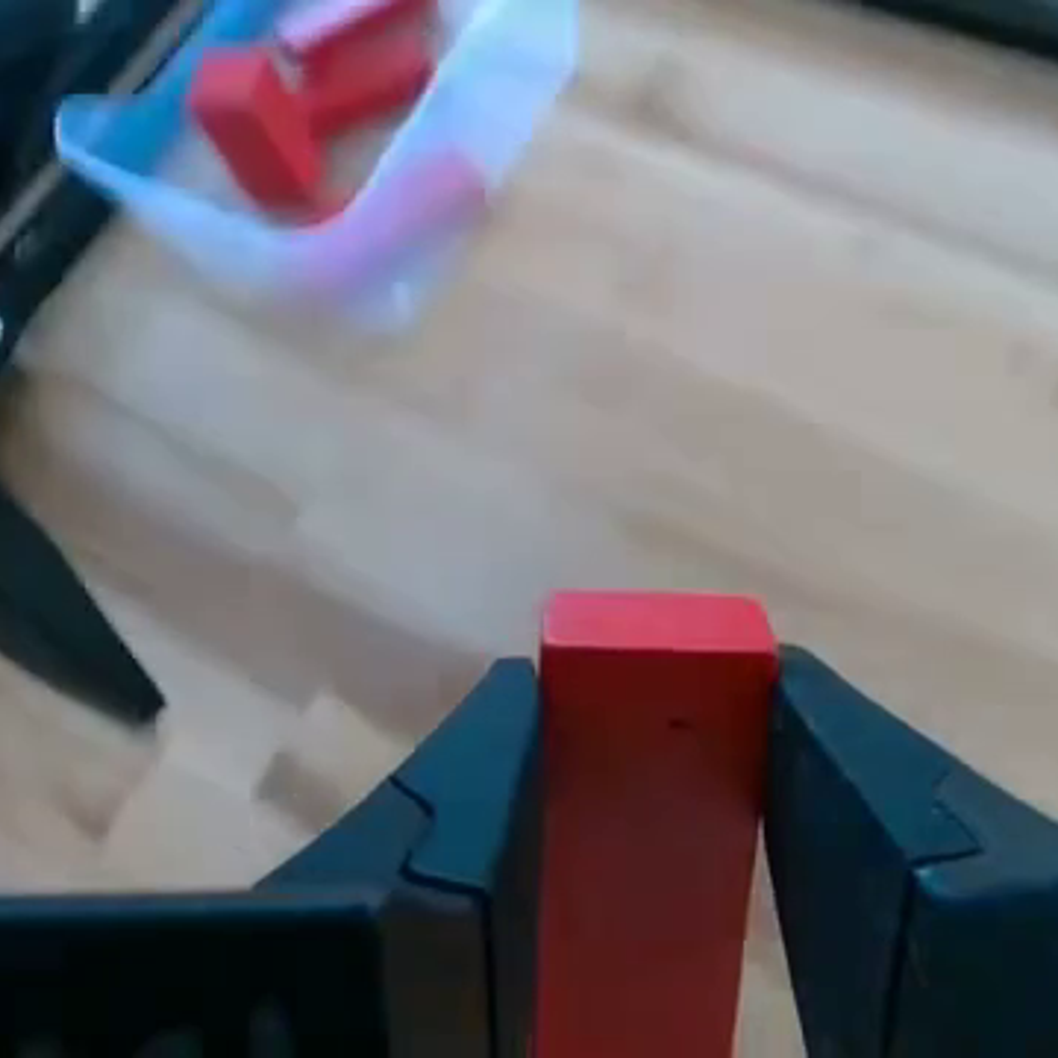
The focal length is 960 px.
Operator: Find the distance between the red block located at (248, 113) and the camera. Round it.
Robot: ~38 centimetres
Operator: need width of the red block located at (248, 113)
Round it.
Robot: ~4 centimetres
